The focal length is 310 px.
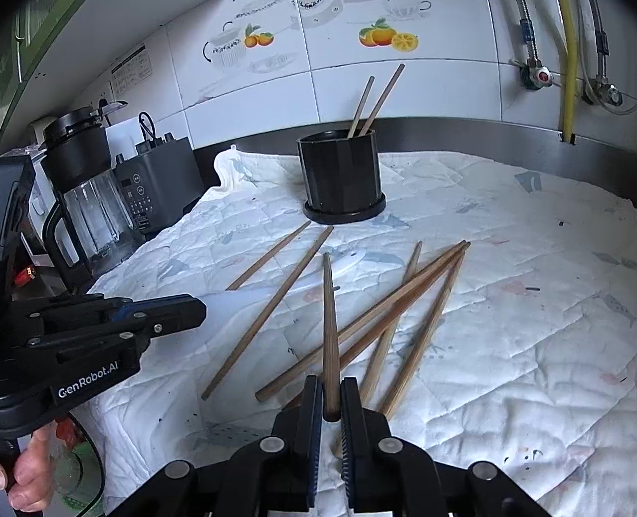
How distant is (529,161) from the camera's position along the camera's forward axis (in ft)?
1.321

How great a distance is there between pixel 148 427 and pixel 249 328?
0.114 m

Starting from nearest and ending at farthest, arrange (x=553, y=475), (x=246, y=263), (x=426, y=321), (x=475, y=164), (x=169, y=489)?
(x=169, y=489)
(x=553, y=475)
(x=426, y=321)
(x=246, y=263)
(x=475, y=164)

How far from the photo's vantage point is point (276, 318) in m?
0.247

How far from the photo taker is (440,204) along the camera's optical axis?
399mm

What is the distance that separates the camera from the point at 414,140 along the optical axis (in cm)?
47.3

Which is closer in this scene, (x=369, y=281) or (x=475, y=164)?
(x=369, y=281)

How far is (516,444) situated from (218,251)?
0.370m

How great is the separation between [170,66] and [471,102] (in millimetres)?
639

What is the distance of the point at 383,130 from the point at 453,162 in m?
0.129

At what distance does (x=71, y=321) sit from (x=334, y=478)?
17.7cm

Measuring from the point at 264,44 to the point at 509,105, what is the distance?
448mm

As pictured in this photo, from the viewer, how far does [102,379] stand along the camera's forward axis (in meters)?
0.090

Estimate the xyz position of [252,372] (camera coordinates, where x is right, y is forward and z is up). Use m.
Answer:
(-0.047, 0.200, -0.078)

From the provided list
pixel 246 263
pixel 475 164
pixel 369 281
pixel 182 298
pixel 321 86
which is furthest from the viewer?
pixel 321 86

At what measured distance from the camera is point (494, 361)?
166mm

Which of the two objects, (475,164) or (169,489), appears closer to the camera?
(169,489)

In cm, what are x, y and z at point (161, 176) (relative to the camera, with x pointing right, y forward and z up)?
(-28.7, 50.2, 16.1)

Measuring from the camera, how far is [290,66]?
0.495 meters

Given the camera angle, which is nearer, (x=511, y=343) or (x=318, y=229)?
(x=511, y=343)

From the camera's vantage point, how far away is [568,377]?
0.137m

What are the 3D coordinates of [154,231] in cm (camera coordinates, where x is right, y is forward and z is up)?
(-31.6, 53.5, 6.3)

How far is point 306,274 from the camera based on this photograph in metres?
0.296
